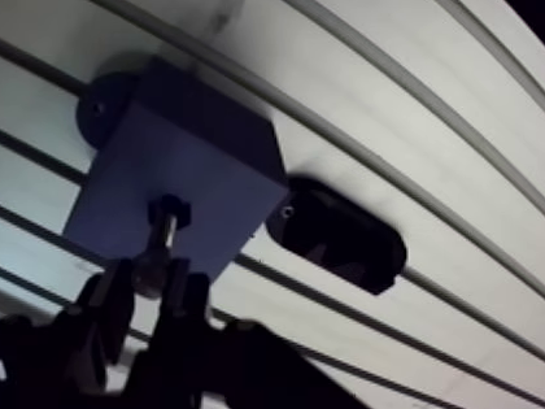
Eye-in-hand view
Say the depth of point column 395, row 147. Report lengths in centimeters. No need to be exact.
The camera sees point column 395, row 147 at a depth of 28 centimeters.

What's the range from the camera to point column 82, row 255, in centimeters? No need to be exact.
Point column 82, row 255 appears at a camera distance of 31 centimeters.

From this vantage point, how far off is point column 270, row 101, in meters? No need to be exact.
Looking through the camera, point column 270, row 101 is about 0.27 meters away.

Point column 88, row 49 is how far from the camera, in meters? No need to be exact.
Point column 88, row 49 has a depth from the camera of 0.24 meters.

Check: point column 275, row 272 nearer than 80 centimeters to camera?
yes

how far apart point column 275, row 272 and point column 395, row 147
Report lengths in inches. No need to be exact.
In the real scene, point column 275, row 272 and point column 395, row 147 are separated by 5 inches, point to point.

